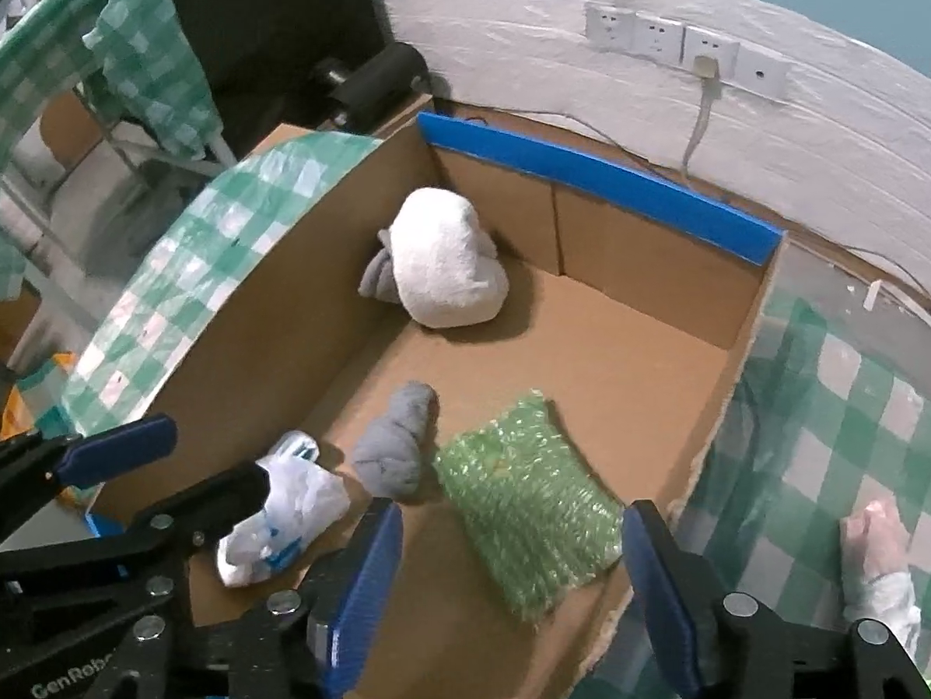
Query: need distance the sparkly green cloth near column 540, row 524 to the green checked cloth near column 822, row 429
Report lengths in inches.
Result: 7 inches
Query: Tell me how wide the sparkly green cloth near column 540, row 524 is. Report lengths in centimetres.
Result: 7 centimetres
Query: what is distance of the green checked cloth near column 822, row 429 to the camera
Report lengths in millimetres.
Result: 242 millimetres
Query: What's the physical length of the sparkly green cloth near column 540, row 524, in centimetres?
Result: 10 centimetres
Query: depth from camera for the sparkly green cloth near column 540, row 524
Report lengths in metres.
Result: 0.25 metres
